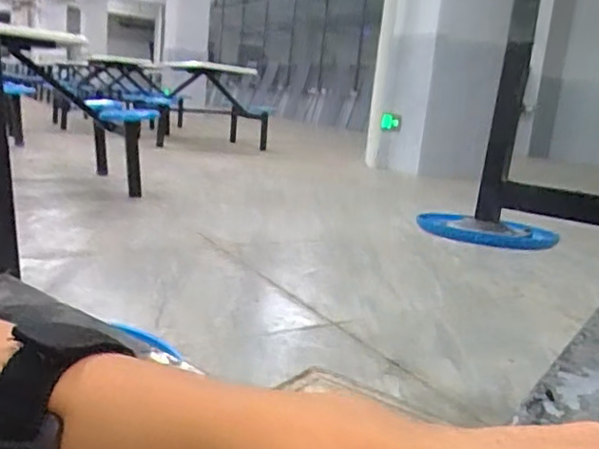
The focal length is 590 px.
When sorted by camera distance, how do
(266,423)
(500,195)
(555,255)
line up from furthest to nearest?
(555,255) > (500,195) > (266,423)

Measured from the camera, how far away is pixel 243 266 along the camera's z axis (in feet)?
7.21

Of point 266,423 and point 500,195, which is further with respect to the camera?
point 500,195

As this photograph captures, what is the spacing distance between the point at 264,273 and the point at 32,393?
1969 millimetres

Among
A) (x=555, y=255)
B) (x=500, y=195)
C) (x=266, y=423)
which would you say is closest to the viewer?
(x=266, y=423)

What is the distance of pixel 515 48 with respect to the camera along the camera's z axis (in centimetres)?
120.1

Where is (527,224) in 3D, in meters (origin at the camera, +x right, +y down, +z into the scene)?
(0.498, -0.001, 1.292)

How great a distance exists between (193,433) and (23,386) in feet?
0.19

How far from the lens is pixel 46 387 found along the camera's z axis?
188mm

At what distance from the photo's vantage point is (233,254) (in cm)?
223.2

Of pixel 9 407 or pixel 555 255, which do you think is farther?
pixel 555 255

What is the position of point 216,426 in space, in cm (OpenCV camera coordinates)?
(-2.5, 6.0, 17.5)

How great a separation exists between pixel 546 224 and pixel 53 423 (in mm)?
1218

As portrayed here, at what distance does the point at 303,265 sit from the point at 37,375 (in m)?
1.96

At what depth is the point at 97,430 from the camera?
182mm

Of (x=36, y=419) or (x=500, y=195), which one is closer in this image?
(x=36, y=419)

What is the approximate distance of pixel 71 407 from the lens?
185mm

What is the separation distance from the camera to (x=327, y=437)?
0.16 metres

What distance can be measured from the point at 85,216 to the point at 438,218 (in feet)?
6.24

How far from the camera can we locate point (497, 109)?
131.7 centimetres

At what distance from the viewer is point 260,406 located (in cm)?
17.6

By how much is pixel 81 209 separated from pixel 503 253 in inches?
75.68

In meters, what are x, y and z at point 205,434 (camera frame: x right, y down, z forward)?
(-0.028, 0.062, 0.176)
